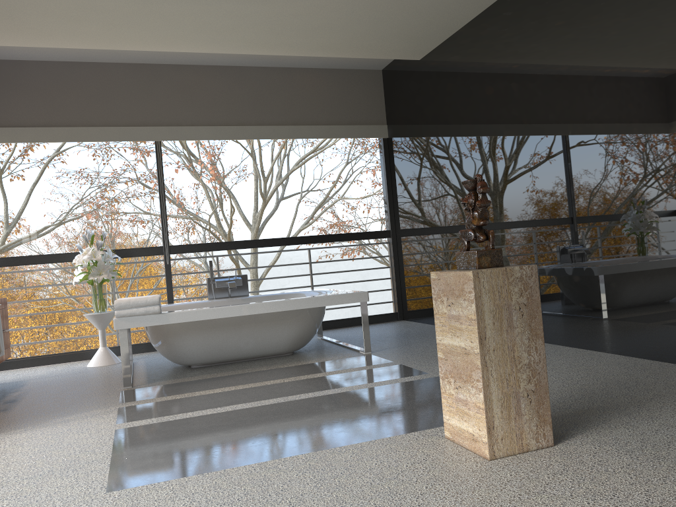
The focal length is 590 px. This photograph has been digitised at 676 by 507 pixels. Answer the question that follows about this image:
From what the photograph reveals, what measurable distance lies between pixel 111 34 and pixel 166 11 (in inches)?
25.5

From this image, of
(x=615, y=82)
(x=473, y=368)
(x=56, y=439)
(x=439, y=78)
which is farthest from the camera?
(x=439, y=78)

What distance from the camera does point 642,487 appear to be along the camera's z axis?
5.92ft

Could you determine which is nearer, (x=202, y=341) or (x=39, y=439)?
(x=39, y=439)

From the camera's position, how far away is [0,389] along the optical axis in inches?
179

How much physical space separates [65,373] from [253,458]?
3397 mm

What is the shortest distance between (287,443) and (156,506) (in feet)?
2.29

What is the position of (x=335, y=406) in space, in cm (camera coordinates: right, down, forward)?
(-1, 85, 314)

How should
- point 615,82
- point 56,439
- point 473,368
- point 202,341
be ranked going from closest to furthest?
point 473,368 → point 56,439 → point 615,82 → point 202,341

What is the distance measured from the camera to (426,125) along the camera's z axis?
6060 mm

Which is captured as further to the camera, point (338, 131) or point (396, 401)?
point (338, 131)

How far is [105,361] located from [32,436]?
236 cm

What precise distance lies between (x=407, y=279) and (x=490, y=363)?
4609 millimetres

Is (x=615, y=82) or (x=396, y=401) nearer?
(x=396, y=401)

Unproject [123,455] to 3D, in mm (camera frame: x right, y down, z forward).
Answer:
(-952, 920, 2594)

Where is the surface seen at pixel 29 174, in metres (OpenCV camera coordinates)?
(-4.06, -0.96, 7.70)

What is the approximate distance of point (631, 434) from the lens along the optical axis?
2290 millimetres

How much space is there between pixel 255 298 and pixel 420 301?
1.91 metres

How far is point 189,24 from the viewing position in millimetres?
4734

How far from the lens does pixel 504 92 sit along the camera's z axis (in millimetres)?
4783

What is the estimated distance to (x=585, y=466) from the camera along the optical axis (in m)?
2.01

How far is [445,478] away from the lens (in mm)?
2007

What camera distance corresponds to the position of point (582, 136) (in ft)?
13.1
